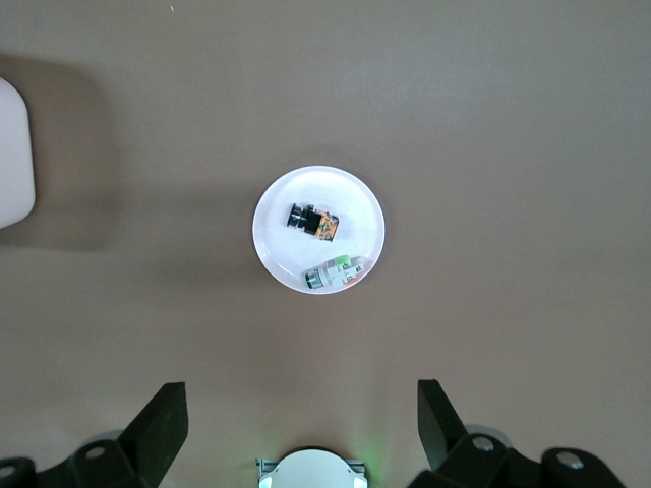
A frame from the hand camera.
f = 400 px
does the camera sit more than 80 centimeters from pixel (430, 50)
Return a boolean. false
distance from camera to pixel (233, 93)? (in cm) ~52 centimeters
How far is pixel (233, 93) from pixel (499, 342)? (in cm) ~54 centimeters
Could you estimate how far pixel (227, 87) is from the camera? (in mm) ~515 millimeters
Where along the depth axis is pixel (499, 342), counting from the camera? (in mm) ~616 millimeters
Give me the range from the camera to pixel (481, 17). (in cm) ~49 centimeters
